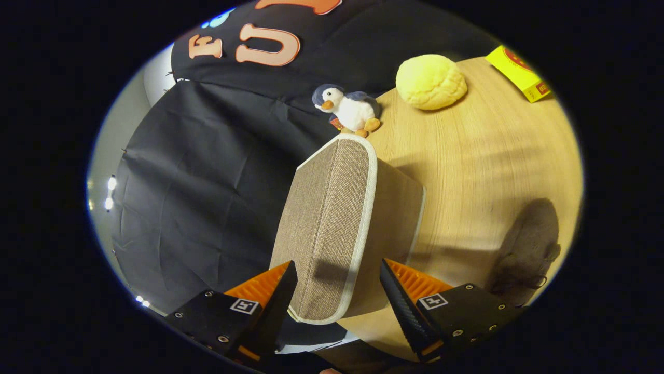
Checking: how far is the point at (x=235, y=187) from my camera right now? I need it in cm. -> That's 75 centimeters.
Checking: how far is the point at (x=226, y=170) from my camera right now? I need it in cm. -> That's 74 centimeters.
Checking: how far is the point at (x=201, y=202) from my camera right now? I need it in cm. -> That's 65 centimeters.
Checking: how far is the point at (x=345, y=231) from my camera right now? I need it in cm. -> That's 17 centimeters.
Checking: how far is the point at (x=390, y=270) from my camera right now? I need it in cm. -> That's 12 centimeters.
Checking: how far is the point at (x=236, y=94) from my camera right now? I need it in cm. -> That's 70 centimeters.
